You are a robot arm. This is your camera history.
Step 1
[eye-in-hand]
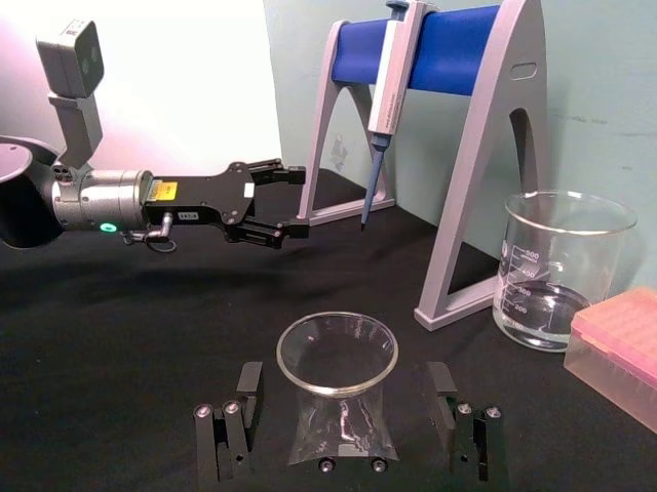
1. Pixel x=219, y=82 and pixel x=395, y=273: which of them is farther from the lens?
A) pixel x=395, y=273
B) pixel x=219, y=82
B
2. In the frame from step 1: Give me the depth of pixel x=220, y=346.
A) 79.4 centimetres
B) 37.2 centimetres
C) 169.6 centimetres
B
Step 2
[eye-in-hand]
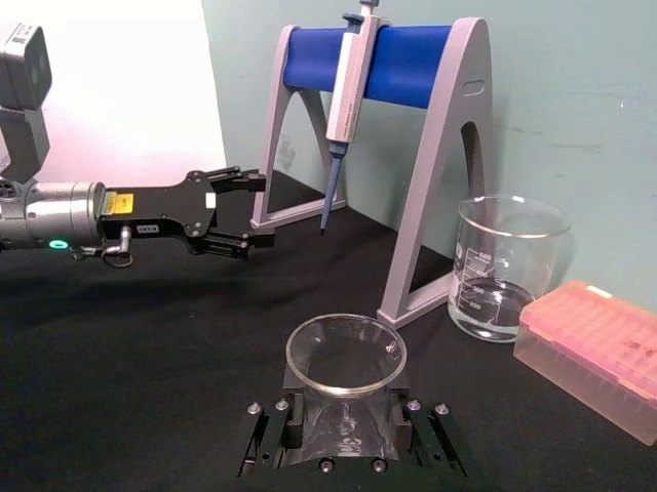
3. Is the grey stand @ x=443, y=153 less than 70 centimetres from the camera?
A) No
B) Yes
B
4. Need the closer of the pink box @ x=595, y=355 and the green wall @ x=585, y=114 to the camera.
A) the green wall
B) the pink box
B
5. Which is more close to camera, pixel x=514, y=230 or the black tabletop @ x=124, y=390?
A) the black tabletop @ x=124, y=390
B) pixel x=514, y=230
A
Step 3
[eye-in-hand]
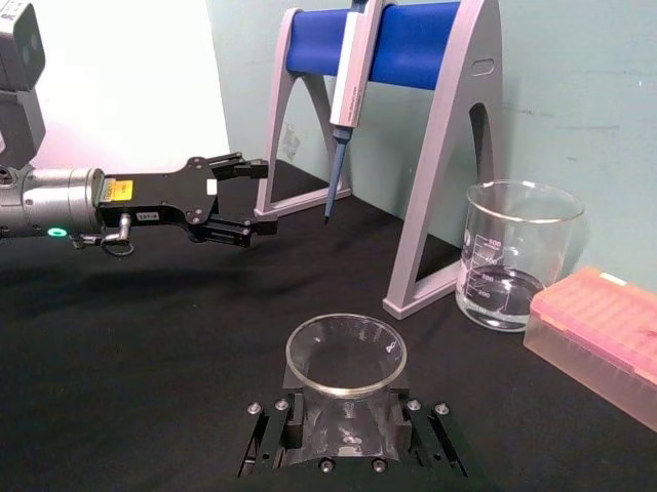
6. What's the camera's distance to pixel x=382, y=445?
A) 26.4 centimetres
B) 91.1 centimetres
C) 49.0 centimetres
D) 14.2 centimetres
D
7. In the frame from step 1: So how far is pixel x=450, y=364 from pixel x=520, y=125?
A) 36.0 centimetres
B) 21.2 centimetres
B
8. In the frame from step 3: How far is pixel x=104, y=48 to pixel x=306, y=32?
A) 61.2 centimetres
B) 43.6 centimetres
A
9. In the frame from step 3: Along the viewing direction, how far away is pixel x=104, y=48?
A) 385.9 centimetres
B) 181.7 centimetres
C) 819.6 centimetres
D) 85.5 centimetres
D
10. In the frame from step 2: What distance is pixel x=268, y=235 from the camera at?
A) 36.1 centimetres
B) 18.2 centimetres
A
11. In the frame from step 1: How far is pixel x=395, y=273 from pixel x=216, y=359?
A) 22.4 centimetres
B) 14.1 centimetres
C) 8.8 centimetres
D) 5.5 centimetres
A
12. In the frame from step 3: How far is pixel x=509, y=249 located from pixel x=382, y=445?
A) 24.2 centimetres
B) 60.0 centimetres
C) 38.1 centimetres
A
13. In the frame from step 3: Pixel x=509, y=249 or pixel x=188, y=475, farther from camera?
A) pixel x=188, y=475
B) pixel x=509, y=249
B
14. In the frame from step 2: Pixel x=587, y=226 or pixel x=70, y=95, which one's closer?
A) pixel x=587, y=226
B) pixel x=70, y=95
A
